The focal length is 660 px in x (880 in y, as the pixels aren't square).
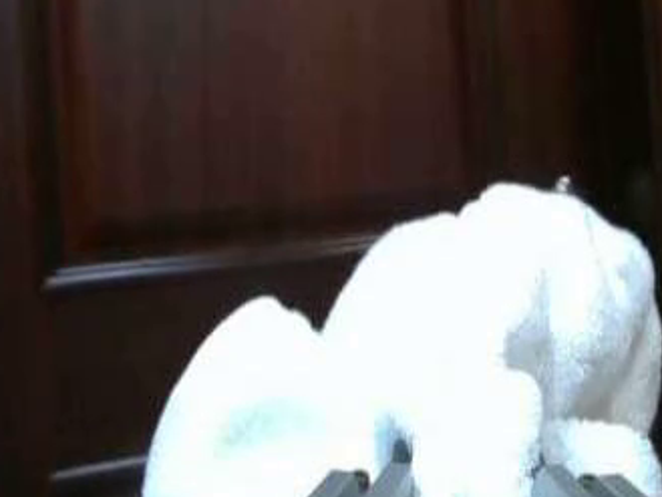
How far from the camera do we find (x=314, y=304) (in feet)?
2.179

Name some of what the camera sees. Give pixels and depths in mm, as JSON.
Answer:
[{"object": "towel", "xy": [451, 359], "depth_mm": 204}]

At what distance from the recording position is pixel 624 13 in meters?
0.623

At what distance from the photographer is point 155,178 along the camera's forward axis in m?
0.667

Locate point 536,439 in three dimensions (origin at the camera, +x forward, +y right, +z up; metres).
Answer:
(0.187, 0.061, -0.042)

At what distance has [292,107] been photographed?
0.673 m

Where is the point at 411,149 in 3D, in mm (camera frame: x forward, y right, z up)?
(676, 86, 78)

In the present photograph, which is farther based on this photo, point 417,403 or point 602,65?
point 602,65

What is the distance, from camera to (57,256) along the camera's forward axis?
66.1cm

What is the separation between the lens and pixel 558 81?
0.680 metres

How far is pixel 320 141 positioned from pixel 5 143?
0.292 metres

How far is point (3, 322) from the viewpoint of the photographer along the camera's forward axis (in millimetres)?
657

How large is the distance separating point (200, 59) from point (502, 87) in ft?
1.016

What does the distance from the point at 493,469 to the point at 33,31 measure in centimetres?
61.7

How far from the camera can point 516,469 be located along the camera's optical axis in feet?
0.587

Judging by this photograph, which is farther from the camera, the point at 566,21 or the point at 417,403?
the point at 566,21

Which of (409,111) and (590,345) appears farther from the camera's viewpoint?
(409,111)

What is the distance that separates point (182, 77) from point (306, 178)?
0.141 m
